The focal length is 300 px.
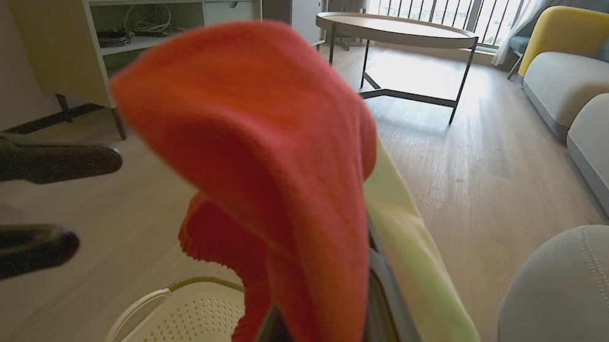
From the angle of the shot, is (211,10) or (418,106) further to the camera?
(418,106)

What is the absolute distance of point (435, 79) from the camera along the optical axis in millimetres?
2184

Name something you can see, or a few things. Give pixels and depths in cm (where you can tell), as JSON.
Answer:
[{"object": "round coffee table", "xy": [400, 29], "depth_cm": 119.7}, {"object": "low cabinet", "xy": [128, 25], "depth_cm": 133.2}, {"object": "basket", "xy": [179, 329], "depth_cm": 56.1}, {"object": "cloth", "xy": [264, 120]}]

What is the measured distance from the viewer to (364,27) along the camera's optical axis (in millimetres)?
1183

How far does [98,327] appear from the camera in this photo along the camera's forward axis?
2.034 feet

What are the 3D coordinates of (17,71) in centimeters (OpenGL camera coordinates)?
(-107.9, 37.4, -118.7)

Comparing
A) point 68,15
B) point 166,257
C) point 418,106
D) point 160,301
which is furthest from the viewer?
point 418,106

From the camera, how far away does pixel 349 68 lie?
2.263 m

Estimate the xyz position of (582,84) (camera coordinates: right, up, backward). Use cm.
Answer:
(129.4, 40.3, -123.8)

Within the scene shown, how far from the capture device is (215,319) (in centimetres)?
55.7

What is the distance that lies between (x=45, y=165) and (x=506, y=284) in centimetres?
87.7

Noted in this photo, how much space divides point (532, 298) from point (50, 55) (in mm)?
1584

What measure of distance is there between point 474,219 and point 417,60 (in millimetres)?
2188

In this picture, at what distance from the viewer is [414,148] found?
4.184 ft

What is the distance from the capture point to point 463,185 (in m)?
1.050

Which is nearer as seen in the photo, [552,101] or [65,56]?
[65,56]

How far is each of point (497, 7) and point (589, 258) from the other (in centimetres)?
335.0

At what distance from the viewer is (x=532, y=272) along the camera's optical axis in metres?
0.439
